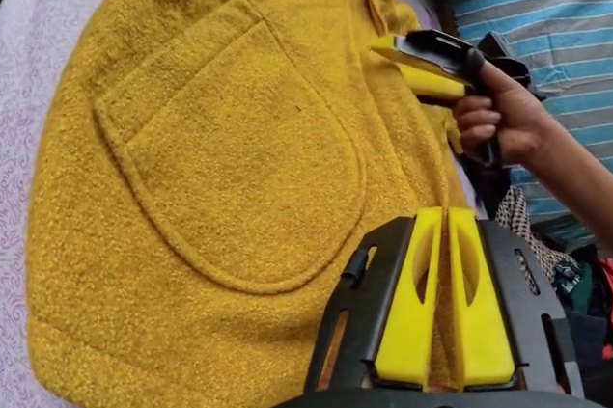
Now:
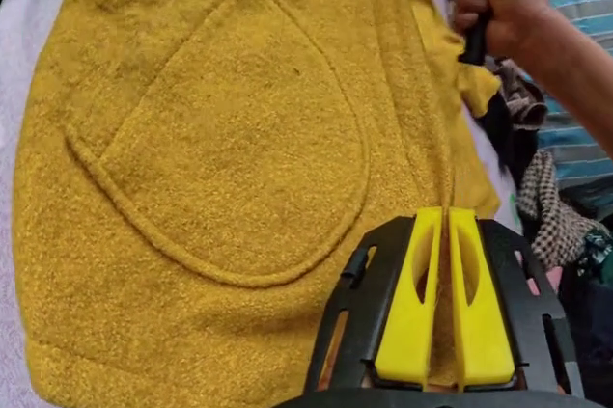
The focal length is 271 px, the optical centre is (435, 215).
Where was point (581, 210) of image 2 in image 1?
[550, 244]
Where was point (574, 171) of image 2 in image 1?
[543, 207]
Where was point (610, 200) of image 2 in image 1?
[576, 235]
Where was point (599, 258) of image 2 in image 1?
[569, 288]
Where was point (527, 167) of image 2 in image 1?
[500, 202]
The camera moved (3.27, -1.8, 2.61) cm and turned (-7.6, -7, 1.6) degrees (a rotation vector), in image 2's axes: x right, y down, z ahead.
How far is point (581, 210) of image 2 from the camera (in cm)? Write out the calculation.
Match in image 1: (550, 244)
Lens distortion: too large to triangulate
Depth by eye ≈ 131.9 cm
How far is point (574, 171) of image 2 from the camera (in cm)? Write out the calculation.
Match in image 1: (543, 207)
Lens distortion: too large to triangulate
Depth by eye ≈ 117.7 cm
